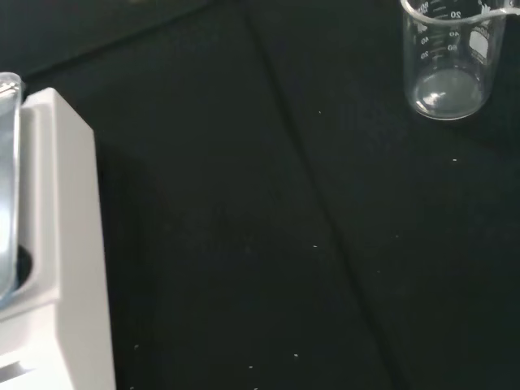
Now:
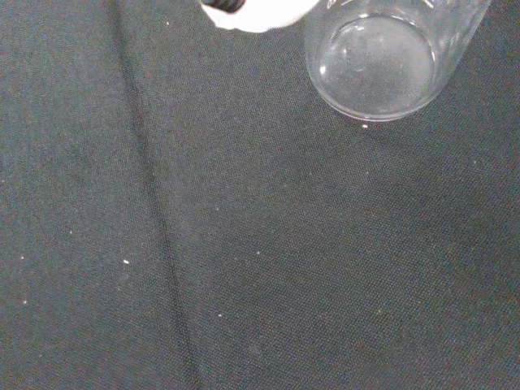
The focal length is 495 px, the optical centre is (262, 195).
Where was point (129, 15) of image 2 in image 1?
[293, 109]
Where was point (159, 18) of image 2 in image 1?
[313, 109]
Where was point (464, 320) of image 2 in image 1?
out of view
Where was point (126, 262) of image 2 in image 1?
[314, 247]
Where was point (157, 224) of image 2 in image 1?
[330, 225]
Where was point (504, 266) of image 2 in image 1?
out of view
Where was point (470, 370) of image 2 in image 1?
out of view
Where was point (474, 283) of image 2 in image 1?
out of view
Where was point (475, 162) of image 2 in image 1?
out of view
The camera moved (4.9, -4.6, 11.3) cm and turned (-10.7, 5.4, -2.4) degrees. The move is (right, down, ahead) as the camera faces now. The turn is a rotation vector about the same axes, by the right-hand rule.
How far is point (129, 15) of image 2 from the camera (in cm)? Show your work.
In image 1: (293, 109)
Lens distortion: small
Corrected for the turn = (293, 109) rotated by (10.7, -5.4, 2.4) degrees = (252, 10)
Parallax in x = 252 - 129 = 123 px
Pixels from centre = 252 - 262 = -10 px
Depth = (focal length * move right - pixels from centre * move ahead) / parallax = (495 * 4.9 - (-10) * 11.3) / 123 = (2425.5 - (-113)) / 123 = 2538.5 / 123 = 20.6 cm
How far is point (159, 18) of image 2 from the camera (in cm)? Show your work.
In image 1: (313, 109)
Lens distortion: small
Corrected for the turn = (313, 109) rotated by (10.7, -5.4, 2.4) degrees = (273, 12)
Parallax in x = 273 - 159 = 114 px
Pixels from centre = 273 - 262 = 11 px
Depth = (focal length * move right - pixels from centre * move ahead) / parallax = (495 * 4.9 - 11 * 11.3) / 114 = (2425.5 - 124.3) / 114 = 2301.2 / 114 = 20.2 cm
